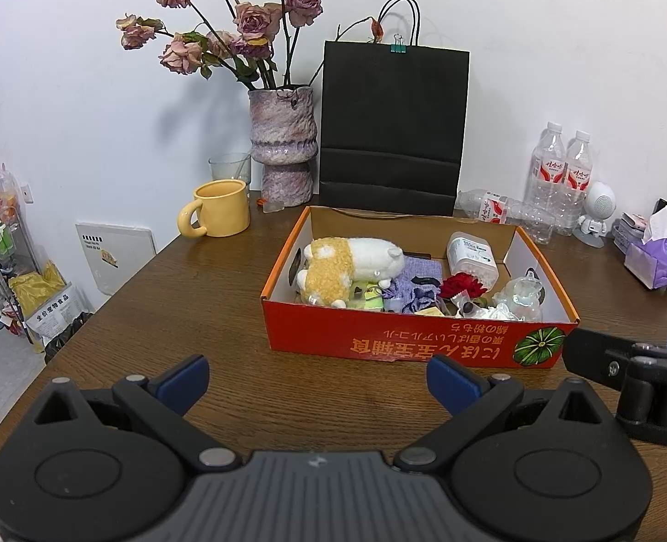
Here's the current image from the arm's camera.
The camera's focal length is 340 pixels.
From the red flower near (461, 284), how far is point (392, 115) in cm?
32.2 cm
What's the spatial distance between the white lidded jar near (473, 257) and the black paper bag near (392, 124) in cm?
27.5 cm
Measure how far the yellow-and-white plush toy near (344, 266) and the yellow mug near (218, 209) are from each other. Measure in cm.
27.9 cm
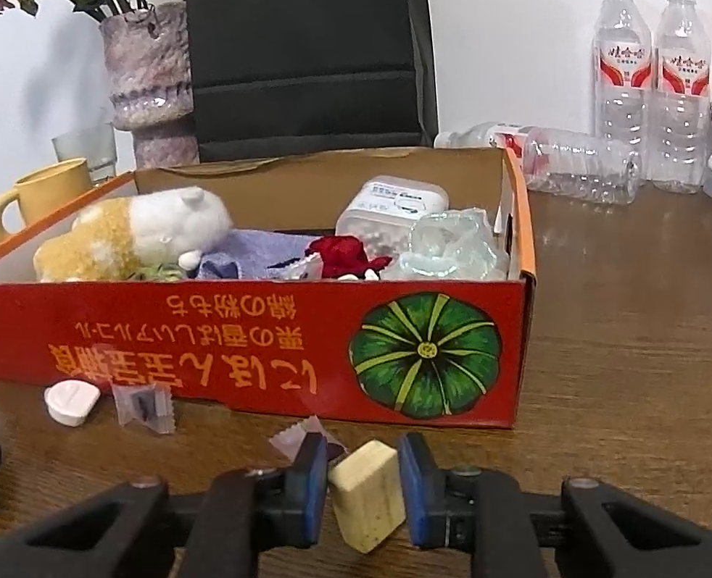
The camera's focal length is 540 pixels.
From the plush toy near (138, 235), how far is the wooden table near (689, 377) in cm?
34.0 cm
What's the spatial distance between the pale yellow block near (367, 496) and the red cardboard box near (247, 355) in cm?
10.2 cm
Measure how far point (284, 182) and point (370, 211) are from each other. Measure in cm.
11.3 cm
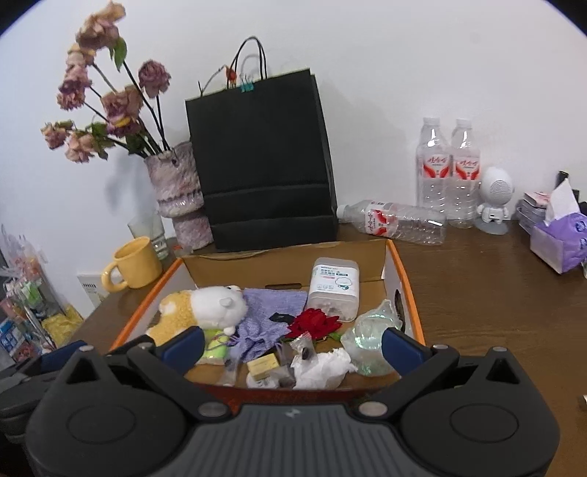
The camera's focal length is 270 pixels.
From the black paper bag near (259, 165), how far is the yellow mug near (134, 267) in cm?
32.3 cm
What's the spatial distance between the red fabric flower near (313, 323) and the white plastic jar near (335, 288) in cm?
5.5 cm
Measure how far the white figurine near (492, 200) and the purple cloth near (270, 311) are from each other. Measure in cm.
48.1 cm
